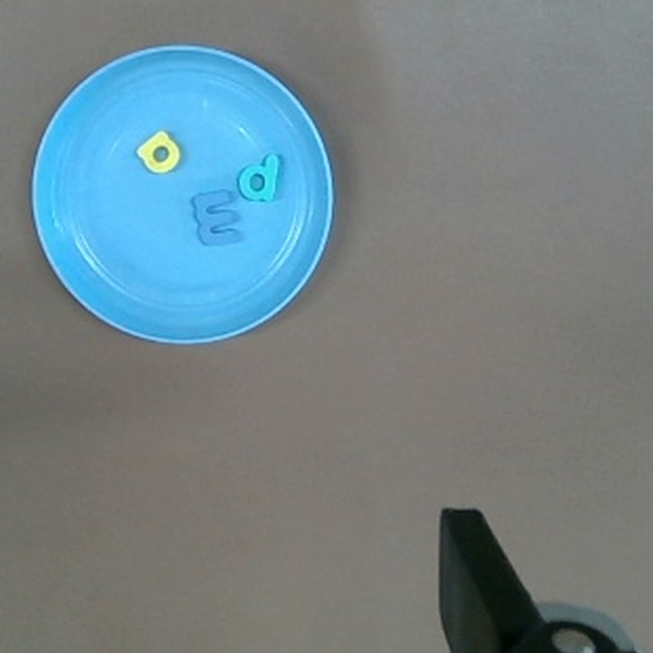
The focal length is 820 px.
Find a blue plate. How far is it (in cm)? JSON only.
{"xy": [179, 173], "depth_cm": 55.4}
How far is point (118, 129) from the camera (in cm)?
54.8
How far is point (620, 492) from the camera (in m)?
0.590
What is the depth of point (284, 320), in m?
0.572
